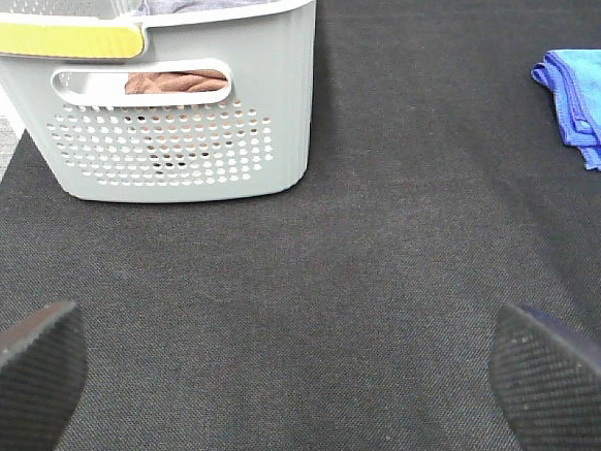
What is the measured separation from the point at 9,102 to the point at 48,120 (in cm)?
4.5

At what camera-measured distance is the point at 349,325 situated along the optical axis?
0.379 meters

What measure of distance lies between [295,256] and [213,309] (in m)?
0.078

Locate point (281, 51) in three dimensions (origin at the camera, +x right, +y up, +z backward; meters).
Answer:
(-0.012, 0.113, -0.326)

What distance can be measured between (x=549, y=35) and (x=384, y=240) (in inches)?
14.55

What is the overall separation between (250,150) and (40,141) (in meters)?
0.159

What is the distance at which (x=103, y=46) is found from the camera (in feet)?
0.991

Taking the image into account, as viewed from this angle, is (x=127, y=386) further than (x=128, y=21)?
Yes

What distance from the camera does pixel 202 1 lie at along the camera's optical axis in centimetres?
57.2

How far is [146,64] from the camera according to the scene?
328mm

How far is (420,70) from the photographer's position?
568 mm

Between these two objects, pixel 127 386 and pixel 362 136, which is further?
pixel 362 136

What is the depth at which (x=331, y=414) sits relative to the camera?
1.124 ft

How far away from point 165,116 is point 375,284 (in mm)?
202

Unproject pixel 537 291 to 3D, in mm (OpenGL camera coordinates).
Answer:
(180, -50, -397)

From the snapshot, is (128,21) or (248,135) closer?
(128,21)

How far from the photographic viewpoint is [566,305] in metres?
0.389

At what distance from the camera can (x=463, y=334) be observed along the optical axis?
37.5 centimetres

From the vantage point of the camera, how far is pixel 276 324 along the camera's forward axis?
0.381 meters

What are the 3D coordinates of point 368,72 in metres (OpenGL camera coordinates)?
(0.076, 0.171, -0.567)

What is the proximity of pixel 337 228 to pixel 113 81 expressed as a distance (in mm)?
280

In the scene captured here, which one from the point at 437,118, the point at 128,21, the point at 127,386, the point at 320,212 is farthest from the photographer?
the point at 437,118

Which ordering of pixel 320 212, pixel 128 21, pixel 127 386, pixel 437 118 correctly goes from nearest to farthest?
pixel 128 21
pixel 127 386
pixel 320 212
pixel 437 118
